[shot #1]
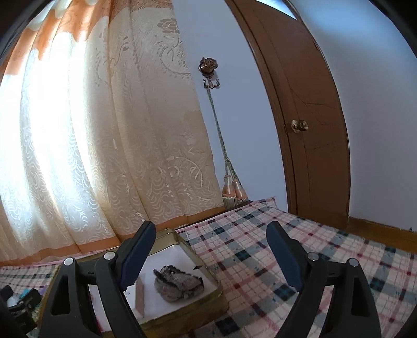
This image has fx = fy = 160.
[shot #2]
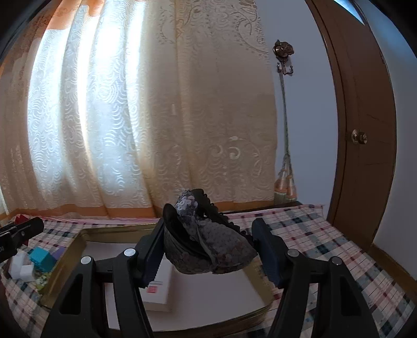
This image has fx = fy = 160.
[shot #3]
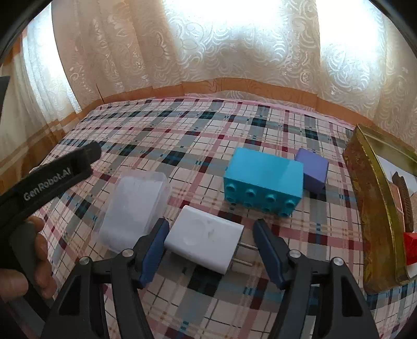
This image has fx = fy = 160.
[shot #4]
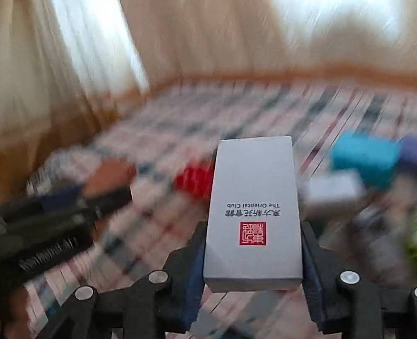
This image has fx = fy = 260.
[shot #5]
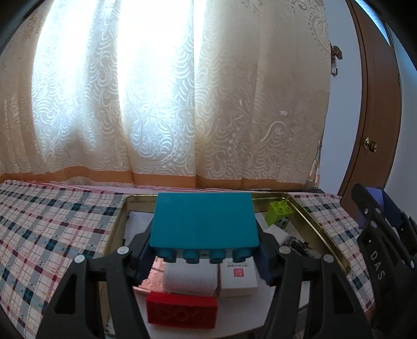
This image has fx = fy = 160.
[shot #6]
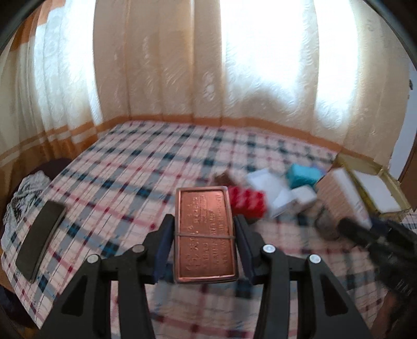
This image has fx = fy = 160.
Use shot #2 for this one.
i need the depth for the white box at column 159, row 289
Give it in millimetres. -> 153 mm
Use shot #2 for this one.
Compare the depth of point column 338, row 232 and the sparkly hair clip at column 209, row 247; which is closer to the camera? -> The sparkly hair clip at column 209, row 247
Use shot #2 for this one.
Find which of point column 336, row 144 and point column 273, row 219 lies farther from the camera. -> Point column 336, row 144
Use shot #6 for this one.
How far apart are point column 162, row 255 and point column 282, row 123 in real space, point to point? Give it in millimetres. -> 457 mm
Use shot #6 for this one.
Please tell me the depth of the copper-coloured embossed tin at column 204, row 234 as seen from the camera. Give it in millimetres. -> 103 mm
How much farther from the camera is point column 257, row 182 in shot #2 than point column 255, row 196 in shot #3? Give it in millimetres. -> 261 mm
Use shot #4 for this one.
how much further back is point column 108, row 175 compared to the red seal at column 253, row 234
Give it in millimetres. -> 105 mm
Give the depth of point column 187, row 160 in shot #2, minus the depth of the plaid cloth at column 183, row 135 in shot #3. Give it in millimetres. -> 128 mm
